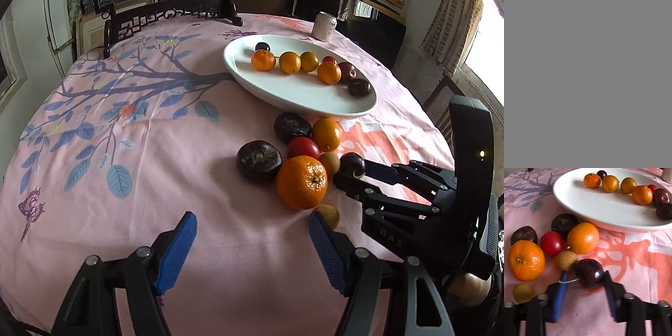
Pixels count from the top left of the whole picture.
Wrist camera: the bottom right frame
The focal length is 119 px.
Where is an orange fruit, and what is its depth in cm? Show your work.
Position in the image: (582, 238)
Endpoints: (571, 251), (594, 226)
Size in pixels = √((594 - 571)² + (251 - 226)²) = 34 px
Actual size ≈ 3.9 cm
Distance from the camera = focal length · actual size / size in pixels = 119 · 3.9 / 34 = 13.6 cm
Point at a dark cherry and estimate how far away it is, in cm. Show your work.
Position in the image: (589, 270)
Endpoints: (582, 259), (597, 285)
Size in pixels = √((597 - 582)² + (285 - 259)²) = 30 px
Actual size ≈ 2.9 cm
Distance from the camera = focal length · actual size / size in pixels = 119 · 2.9 / 30 = 11.5 cm
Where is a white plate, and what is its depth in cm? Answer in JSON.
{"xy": [597, 209], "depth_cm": 19.2}
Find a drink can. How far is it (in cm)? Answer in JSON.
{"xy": [670, 171], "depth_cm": 29.6}
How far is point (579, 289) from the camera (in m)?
0.12
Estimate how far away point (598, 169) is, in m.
0.27
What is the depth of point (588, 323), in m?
0.10
